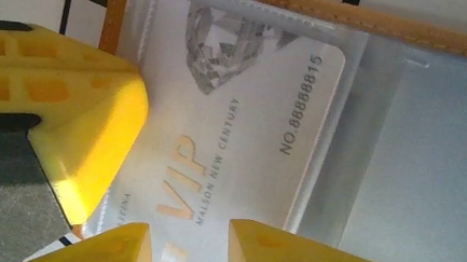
1. Is the perpendicular distance from the pale VIP credit card to the gripper's pointing axis at most 1.6 in?
1. Yes
2. No
1
2. To back the gripper away from the card holder seen at (288,79) along the image's horizontal axis, should it move left or right?
1. left
2. right
1
3. Should the gripper go down or up in the frame to narrow its gap to the card holder seen at (288,79)?
1. up
2. down
1
